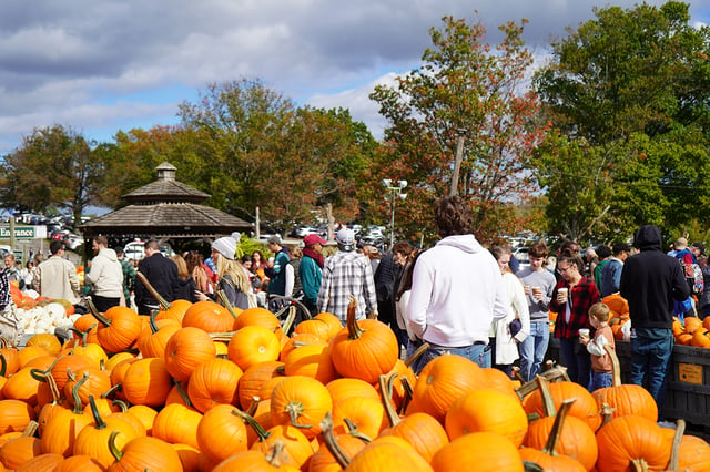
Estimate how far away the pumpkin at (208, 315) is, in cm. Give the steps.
Opposite edges: (185, 312), (234, 323)
Actual size ≈ 28.2 cm
Size in pixels = √((234 - 185)² + (323 - 312)²) = 50 px
Focal length ≈ 650 px
Distance from the camera = focal length · actual size / size in pixels = 650 · 28.2 / 50 = 366.6 cm
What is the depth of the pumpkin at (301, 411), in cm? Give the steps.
Opposite edges: (270, 407), (332, 407)
Actual size ≈ 23.2 cm
Size in pixels = 332 - 270 = 62 px
Distance from the camera = focal length · actual size / size in pixels = 650 · 23.2 / 62 = 243.2 cm
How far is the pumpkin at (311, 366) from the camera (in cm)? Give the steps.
Opposite edges: (285, 374), (337, 374)
Actual size ≈ 23.6 cm
Size in pixels = 337 - 285 = 52 px
Distance from the camera = focal length · actual size / size in pixels = 650 · 23.6 / 52 = 295.0 cm
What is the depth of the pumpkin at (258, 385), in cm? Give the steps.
Opposite edges: (237, 393), (284, 370)
Actual size ≈ 23.1 cm
Size in pixels = √((284 - 237)² + (393 - 370)²) = 52 px
Distance from the camera = focal length · actual size / size in pixels = 650 · 23.1 / 52 = 288.8 cm
